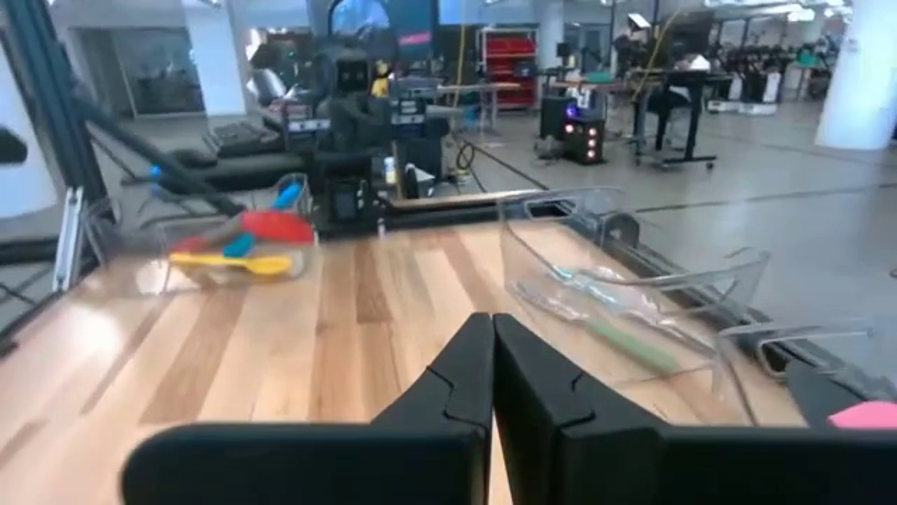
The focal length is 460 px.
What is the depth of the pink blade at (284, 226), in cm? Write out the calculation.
Real span: about 7.3 cm
Endpoints: (243, 222), (313, 230)
Span in pixels = sqrt((313 - 243)^2 + (230 - 222)^2) = 70 px
Depth = focal length * real span / span in pixels = 460 * 7.3 / 70 = 48.0 cm
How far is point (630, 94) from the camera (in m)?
4.663
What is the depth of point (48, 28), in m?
0.572
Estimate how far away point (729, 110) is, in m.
5.601
